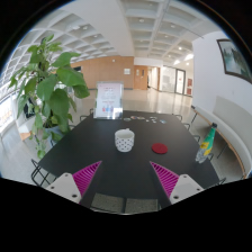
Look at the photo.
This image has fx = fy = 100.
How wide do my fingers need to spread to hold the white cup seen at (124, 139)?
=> About 8.7 cm.
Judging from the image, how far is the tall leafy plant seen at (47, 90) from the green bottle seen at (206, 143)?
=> Close to 82.9 cm.
